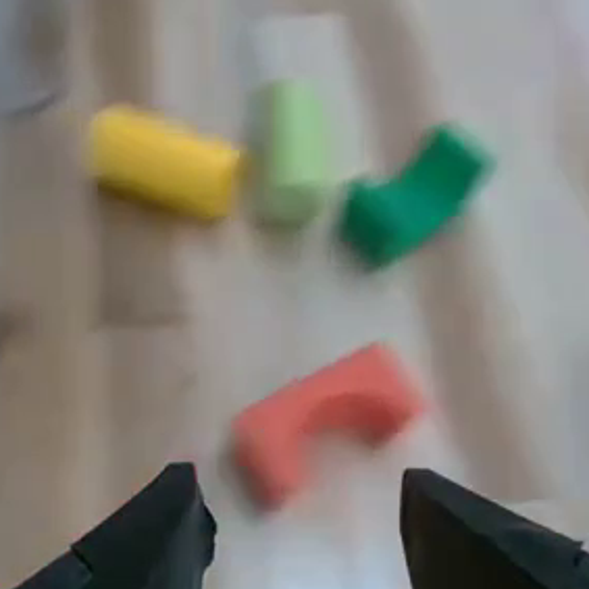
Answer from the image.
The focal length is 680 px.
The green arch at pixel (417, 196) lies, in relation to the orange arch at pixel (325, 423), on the right side of it in the image.
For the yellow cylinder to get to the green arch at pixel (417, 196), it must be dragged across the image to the right.
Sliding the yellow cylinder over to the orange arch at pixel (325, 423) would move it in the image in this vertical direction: down.
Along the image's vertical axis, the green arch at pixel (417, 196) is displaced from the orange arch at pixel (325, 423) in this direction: up.
